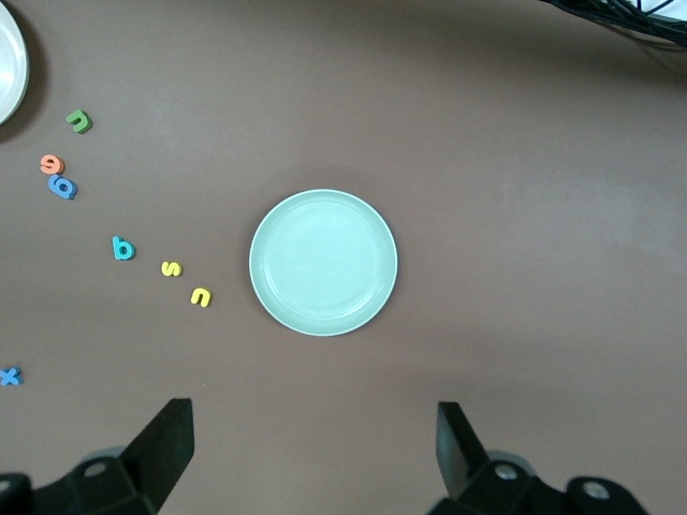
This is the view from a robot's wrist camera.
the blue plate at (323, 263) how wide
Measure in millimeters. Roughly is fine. Around 198 millimetres, I'd say.
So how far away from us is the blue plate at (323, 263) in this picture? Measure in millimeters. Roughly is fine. 578 millimetres, roughly.
